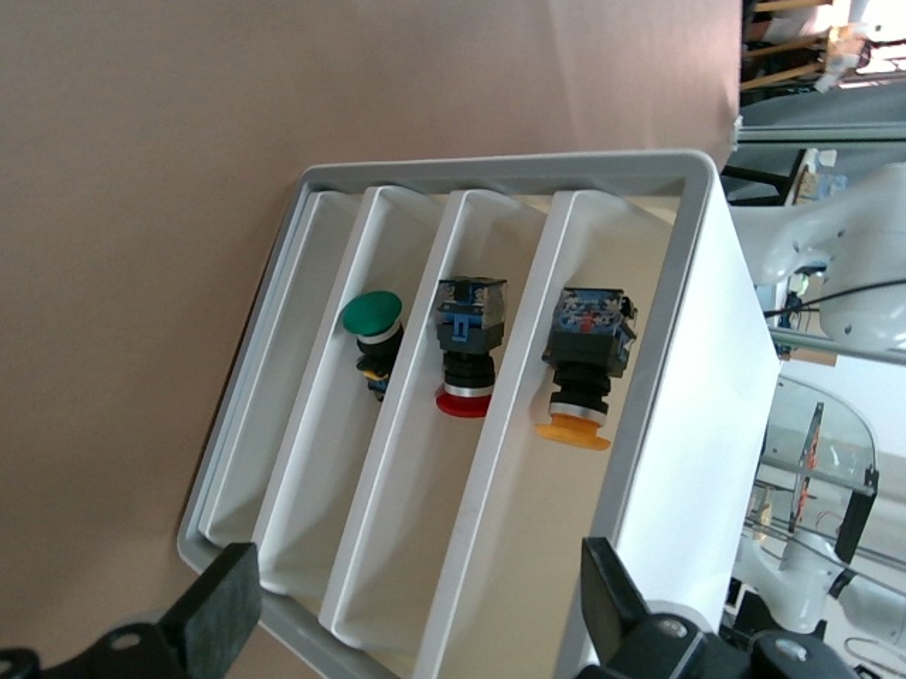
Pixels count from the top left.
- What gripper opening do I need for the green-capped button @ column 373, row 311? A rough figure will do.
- 4cm
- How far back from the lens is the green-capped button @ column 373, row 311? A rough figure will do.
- 34cm
